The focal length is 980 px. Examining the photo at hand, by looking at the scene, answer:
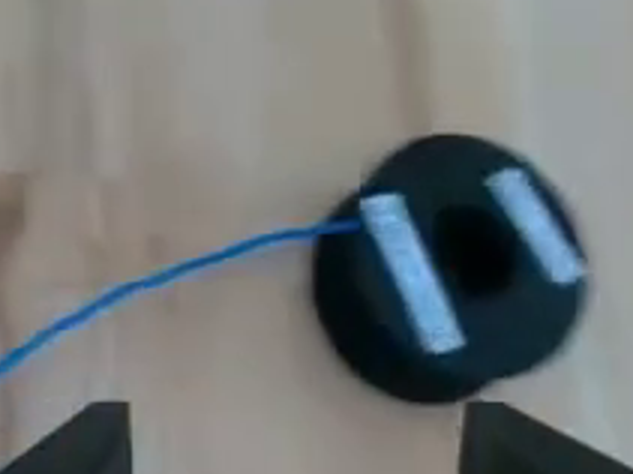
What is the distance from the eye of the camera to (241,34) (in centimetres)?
29.3

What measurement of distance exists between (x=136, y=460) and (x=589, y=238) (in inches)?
6.32

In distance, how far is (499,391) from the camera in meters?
0.28

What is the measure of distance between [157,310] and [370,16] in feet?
0.40

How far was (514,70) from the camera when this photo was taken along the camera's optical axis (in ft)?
1.06

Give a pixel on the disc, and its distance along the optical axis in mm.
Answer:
(451, 268), 274 mm

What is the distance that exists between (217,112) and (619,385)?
0.477ft

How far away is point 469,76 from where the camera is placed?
317 mm

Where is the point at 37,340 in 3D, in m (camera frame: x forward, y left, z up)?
(0.238, 0.072, -0.026)

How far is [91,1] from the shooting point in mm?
279

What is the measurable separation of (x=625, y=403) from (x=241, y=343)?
4.73 inches

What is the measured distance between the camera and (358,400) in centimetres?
26.3

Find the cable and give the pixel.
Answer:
[67,325]

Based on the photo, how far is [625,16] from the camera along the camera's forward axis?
351mm

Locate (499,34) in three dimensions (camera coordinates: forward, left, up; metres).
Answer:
(0.328, -0.059, 0.067)

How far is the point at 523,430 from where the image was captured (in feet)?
0.31
